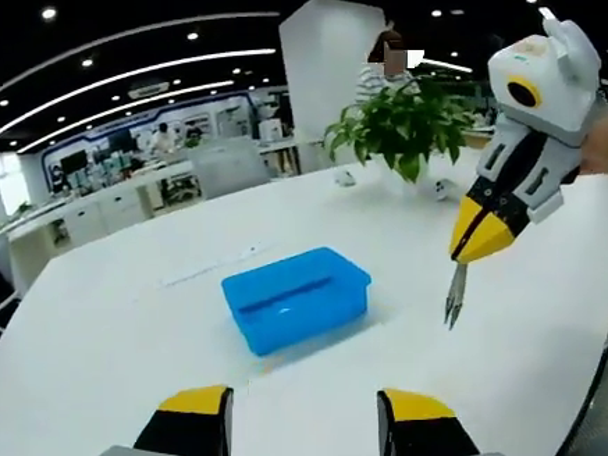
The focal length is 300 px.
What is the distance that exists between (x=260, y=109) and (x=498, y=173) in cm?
475.9

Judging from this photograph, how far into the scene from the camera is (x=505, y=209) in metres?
0.174

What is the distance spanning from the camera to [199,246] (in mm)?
667

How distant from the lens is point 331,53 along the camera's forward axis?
2.716 m

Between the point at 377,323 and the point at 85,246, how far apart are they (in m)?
1.032

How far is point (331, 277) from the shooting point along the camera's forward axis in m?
0.445

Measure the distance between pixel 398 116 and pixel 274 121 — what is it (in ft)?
10.133

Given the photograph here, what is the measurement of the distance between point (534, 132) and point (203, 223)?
2.667ft

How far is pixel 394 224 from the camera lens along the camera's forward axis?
61.6 centimetres

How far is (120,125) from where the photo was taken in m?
4.171

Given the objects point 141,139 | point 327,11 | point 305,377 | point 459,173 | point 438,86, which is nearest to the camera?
point 305,377

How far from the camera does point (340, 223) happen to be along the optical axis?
2.194 feet

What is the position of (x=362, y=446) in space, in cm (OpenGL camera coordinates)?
(4.9, -18.2, -19.2)

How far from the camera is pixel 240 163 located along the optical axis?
6.012 ft

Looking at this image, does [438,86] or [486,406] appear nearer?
[486,406]

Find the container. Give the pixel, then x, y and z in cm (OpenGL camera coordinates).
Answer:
(297, 296), at (-1.0, -9.9, -41.4)

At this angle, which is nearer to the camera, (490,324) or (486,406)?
(486,406)

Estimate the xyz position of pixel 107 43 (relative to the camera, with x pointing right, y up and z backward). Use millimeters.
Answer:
(-2455, 2367, -2522)
